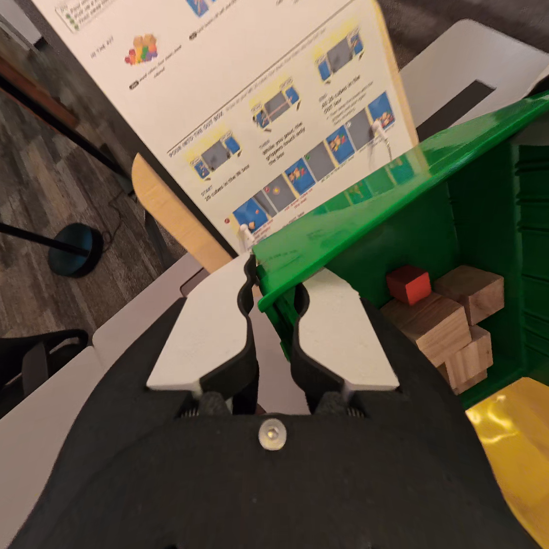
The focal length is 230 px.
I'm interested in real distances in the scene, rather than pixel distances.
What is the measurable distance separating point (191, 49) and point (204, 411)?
326 millimetres

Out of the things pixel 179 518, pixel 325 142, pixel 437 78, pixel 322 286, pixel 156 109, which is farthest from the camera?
pixel 437 78

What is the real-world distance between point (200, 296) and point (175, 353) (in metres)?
0.03

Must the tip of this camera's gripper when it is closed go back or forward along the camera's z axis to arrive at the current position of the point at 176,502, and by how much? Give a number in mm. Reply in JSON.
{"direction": "back", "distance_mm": 103}

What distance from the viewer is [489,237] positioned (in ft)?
0.67

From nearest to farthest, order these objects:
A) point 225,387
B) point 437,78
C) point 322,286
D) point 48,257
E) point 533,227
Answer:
1. point 225,387
2. point 322,286
3. point 533,227
4. point 437,78
5. point 48,257

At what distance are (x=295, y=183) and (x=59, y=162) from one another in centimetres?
252.4

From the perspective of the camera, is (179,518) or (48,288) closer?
(179,518)

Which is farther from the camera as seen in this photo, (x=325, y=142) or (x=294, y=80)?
(x=325, y=142)

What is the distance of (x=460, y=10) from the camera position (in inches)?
52.83

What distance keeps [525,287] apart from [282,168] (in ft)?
0.88

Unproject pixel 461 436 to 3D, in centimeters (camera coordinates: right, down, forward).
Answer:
(4.3, 3.7, 5.2)

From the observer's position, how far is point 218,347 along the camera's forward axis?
0.07m

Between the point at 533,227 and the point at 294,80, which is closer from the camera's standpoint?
the point at 533,227

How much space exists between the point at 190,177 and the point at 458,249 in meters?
0.30

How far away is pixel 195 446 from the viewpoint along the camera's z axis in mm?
47

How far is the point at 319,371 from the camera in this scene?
66 millimetres

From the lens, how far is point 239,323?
0.266 ft

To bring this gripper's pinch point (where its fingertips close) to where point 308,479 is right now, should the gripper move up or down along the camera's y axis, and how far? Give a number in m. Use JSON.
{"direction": "down", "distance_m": 0.048}

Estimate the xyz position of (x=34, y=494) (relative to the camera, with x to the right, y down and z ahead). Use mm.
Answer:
(-569, 520, 545)

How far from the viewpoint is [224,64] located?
24.1cm

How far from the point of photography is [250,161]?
27.6cm

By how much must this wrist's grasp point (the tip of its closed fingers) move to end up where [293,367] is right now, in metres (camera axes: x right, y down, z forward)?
(0.006, 0.041, -0.066)

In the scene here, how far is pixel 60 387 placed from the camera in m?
0.59

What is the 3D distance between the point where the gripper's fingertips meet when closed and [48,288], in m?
2.16

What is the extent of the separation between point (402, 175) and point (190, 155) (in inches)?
8.84

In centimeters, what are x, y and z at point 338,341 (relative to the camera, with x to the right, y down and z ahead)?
(2.1, 2.2, 7.5)
